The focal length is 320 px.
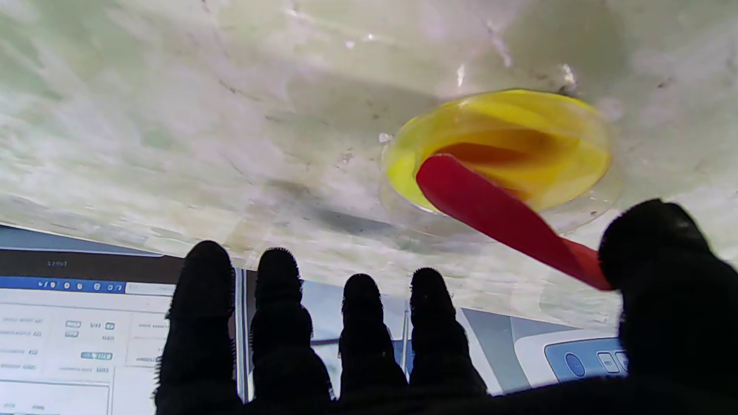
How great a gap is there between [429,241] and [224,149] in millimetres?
133

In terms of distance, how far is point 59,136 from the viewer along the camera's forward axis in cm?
14.4

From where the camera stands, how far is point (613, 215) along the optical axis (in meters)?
0.155

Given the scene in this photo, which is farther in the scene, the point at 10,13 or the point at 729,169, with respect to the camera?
the point at 729,169

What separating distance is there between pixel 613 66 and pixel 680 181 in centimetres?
7.5

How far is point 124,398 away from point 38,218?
20.7 cm

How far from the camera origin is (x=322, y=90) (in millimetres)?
104

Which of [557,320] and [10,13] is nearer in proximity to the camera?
[10,13]

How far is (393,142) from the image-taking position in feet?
0.403

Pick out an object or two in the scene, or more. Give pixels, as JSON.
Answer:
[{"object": "red strip", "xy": [498, 218]}, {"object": "clear dish", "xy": [498, 153]}]

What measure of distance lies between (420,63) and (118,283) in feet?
1.427

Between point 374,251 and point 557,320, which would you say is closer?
point 374,251

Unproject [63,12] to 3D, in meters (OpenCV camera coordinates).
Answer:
(-0.085, -0.054, 0.087)

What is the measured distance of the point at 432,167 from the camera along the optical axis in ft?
0.396

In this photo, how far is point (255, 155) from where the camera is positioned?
14.2 centimetres

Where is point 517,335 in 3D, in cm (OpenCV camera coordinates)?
(20.2, 17.5, 44.0)

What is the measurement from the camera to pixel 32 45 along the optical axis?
0.098 metres

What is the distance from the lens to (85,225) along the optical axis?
0.863ft
